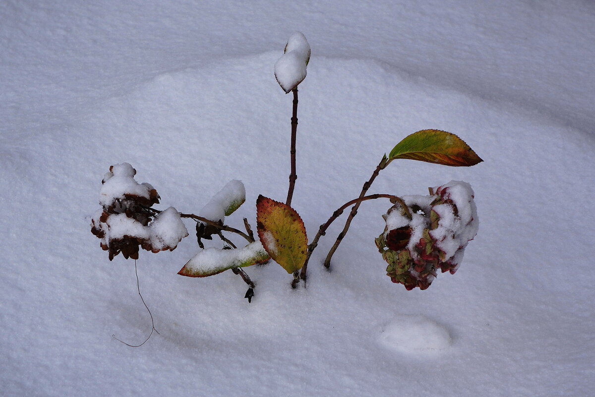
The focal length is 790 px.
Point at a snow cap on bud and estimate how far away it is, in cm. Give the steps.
Pixel: (292, 62)
Endpoints: (285, 93), (301, 33)
Span in pixels = √((301 − 285)² + (93 − 33)²) = 62 px
Physical span ≈ 6.3 cm
Distance = focal length × physical span / span in pixels = 790 × 6.3 / 62 = 80.3 cm
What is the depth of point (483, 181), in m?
1.143
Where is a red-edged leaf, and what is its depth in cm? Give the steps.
Pixel: (435, 149)
Endpoints: (394, 146), (482, 161)
Span in pixels = √((482 − 394)² + (161 − 146)²) = 89 px
Physical span ≈ 9.2 cm
Distance = focal length × physical span / span in pixels = 790 × 9.2 / 89 = 81.7 cm
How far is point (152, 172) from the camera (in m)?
1.121
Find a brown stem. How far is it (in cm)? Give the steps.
Pixel: (293, 148)
Endpoints: (289, 206), (295, 88)
Span in pixels = √((295 − 289)² + (206 − 88)²) = 118 px
Physical span ≈ 13.6 cm
Distance = focal length × physical span / span in pixels = 790 × 13.6 / 118 = 91.1 cm
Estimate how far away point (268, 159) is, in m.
1.155
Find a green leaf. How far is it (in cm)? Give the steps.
Pixel: (223, 260)
Endpoints: (178, 272), (266, 251)
Span in pixels = √((266 − 178)² + (272 − 251)²) = 90 px
Physical span ≈ 9.8 cm
Distance = focal length × physical span / span in pixels = 790 × 9.8 / 90 = 86.0 cm
